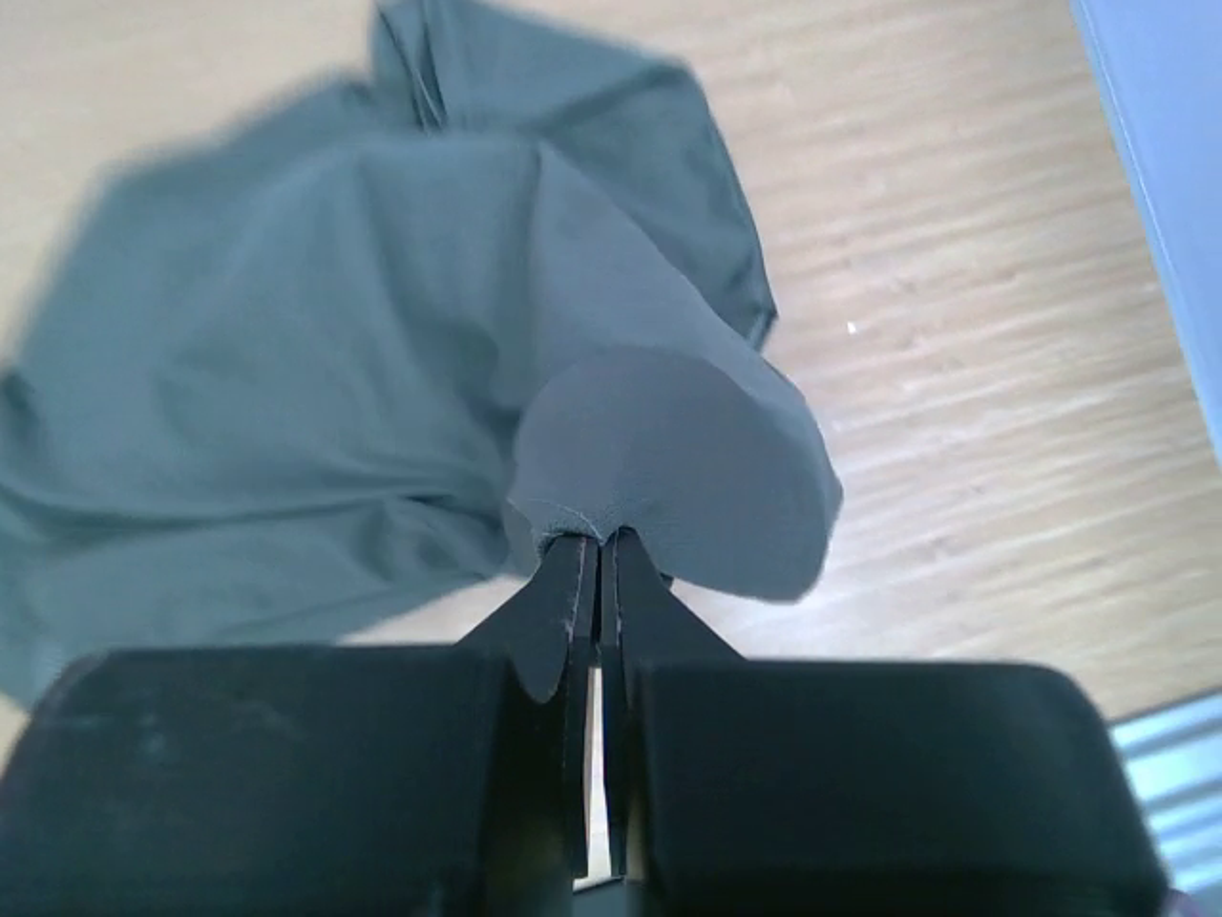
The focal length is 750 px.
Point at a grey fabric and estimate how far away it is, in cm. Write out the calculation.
Location: (298, 333)
Edges: (280, 111), (422, 601)
Span in the image = sqrt((422 - 280)**2 + (601 - 111)**2) = 510 px
True span ~ 27.3 cm
Depth = focal length * true span / span in the image = 750 * 27.3 / 510 = 40.1 cm
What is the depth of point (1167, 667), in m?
0.40
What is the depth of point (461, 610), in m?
0.38
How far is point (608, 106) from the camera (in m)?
0.41
